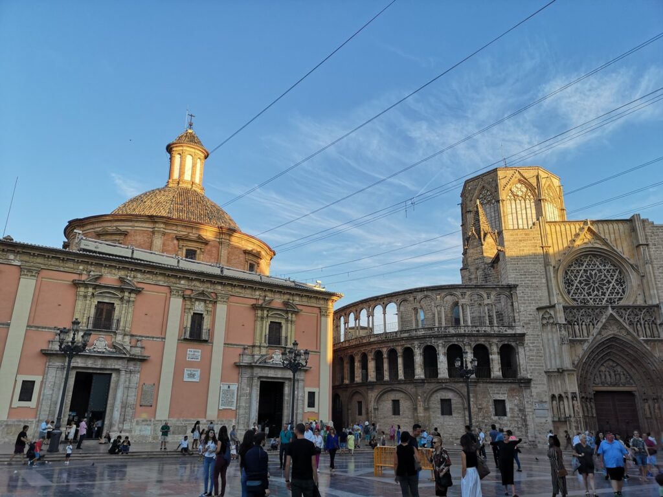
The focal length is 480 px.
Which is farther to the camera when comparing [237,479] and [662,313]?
[662,313]

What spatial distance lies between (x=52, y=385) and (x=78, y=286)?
4.53m

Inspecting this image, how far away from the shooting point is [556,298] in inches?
1318

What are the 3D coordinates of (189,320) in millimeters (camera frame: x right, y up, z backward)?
(-7407, -3763, -25000)

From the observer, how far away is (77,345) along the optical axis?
18.2 meters

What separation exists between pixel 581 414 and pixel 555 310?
674 centimetres

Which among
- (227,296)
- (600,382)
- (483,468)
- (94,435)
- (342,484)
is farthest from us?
(600,382)

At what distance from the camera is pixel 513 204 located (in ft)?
154

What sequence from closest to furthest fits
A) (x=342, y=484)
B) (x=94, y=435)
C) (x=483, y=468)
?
1. (x=483, y=468)
2. (x=342, y=484)
3. (x=94, y=435)

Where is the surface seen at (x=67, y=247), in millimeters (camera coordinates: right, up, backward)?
(-16536, 61, -30062)

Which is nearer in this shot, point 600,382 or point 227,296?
point 227,296

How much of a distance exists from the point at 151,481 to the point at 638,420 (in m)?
31.8

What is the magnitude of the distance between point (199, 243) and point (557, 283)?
25.2m

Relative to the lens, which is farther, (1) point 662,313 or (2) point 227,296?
(1) point 662,313

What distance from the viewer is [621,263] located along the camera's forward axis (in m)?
34.9

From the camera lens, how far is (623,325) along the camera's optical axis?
32.2 metres

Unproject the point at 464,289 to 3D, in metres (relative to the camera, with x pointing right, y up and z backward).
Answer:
(9.55, -2.95, -34.44)

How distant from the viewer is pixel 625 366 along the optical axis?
3231 centimetres

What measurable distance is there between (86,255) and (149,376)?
21.5ft

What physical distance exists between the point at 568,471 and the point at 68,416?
21.0 metres

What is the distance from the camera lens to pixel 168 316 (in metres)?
24.5

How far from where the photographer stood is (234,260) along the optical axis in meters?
32.3

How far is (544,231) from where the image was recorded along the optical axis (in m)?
35.5
